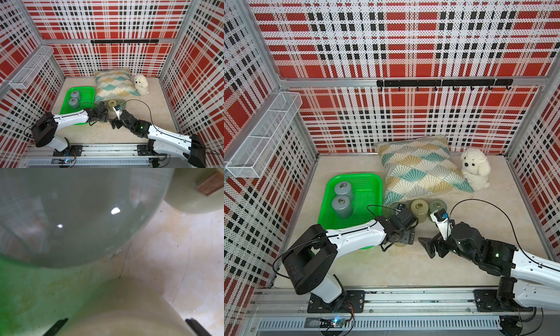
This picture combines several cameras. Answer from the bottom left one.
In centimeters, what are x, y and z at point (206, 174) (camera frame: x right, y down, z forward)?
(4.7, -3.6, 6.4)

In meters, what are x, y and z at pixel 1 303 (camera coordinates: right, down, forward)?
(-0.093, 0.041, 0.129)

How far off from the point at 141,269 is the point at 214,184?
0.263 ft

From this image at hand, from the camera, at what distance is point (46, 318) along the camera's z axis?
0.427 feet

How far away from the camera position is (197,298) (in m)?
0.125

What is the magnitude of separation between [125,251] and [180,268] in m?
0.053

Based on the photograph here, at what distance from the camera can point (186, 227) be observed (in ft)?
0.398

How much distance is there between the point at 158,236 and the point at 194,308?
72 mm

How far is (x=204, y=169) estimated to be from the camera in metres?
0.062

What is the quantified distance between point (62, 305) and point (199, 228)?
14.0 cm

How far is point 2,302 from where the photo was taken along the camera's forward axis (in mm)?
129

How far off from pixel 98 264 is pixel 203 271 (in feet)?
0.320

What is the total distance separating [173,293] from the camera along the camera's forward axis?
4.93 inches

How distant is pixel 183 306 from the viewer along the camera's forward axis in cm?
12.5

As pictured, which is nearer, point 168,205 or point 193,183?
point 193,183

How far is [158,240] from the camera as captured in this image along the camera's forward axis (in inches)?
4.84

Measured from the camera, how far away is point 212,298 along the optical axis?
12.4 centimetres

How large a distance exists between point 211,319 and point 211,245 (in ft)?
0.216

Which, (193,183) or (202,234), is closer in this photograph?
(193,183)

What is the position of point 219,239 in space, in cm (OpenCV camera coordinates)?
(10.1, -1.1, 12.1)
